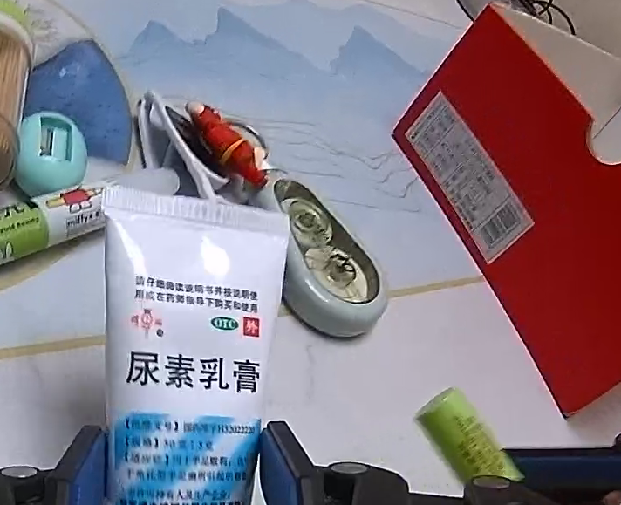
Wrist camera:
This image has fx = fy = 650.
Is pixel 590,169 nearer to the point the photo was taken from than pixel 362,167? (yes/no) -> Yes
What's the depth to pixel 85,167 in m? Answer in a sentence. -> From where the picture was taken, pixel 85,167 is about 0.244 m away.
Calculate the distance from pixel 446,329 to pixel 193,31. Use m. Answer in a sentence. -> A straight line from pixel 446,329 to pixel 193,31 would be 0.227 m long.
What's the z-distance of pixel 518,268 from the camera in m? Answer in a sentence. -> The distance between the lens and pixel 518,268 is 0.356 m.
